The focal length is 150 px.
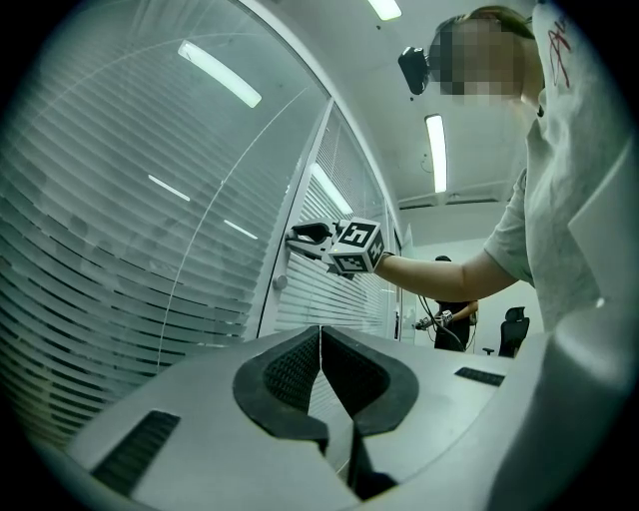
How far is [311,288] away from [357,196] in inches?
27.53

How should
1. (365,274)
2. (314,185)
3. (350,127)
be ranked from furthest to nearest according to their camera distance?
(350,127)
(365,274)
(314,185)

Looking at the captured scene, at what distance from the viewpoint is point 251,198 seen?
319 mm

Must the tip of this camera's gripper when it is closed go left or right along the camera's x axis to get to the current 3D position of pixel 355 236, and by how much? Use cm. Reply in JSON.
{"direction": "right", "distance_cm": 5.3}

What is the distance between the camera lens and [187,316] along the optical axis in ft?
0.642

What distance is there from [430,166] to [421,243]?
4.744 ft

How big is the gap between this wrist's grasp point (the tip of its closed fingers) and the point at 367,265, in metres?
0.158

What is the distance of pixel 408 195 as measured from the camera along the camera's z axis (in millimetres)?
2866

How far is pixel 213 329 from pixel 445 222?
365.1cm

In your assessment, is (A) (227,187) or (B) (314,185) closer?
(A) (227,187)

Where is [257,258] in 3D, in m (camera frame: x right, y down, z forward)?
(-0.140, 0.010, 0.322)

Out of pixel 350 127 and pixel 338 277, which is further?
pixel 350 127

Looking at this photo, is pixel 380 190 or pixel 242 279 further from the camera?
pixel 380 190

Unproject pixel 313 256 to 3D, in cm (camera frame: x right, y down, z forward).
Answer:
(-1.5, 0.5, 31.8)

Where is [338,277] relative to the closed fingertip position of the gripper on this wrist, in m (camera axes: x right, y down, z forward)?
(0.067, 0.039, 0.479)

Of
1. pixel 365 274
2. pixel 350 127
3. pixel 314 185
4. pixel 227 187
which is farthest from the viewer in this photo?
pixel 350 127

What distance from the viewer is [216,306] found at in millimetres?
240

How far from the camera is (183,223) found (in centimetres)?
20.5

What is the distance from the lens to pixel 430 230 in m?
2.588

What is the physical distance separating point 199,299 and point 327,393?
544 mm

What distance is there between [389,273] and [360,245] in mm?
123

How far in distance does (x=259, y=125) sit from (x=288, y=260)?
398 mm

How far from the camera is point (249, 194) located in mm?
316

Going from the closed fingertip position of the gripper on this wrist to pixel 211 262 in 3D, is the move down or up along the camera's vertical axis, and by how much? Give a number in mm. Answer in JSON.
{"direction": "up", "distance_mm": 38}

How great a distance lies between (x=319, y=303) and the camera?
0.471 metres

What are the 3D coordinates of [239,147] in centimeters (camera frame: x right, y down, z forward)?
(-19.3, -25.8, 29.1)

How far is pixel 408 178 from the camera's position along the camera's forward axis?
2.491 meters
